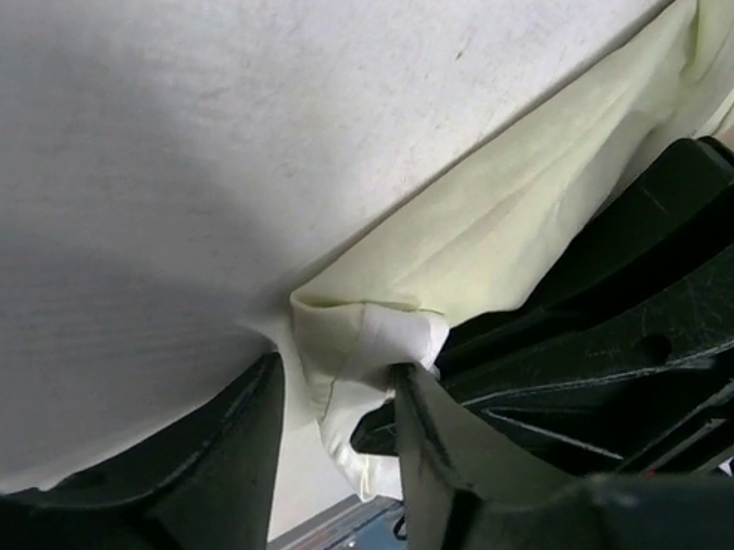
The range from the camera to the point at (x=187, y=503) is 7 centimeters.
Comparing how far the point at (x=282, y=333) and the point at (x=246, y=395) are from the camera, the nearer is the point at (x=246, y=395).
Between the point at (x=727, y=84) and the point at (x=105, y=81), the more distant from the lens is the point at (x=727, y=84).
The estimated distance from the point at (x=269, y=215) to the pale yellow-green underwear at pixel (x=542, y=187) is 8 centimeters.
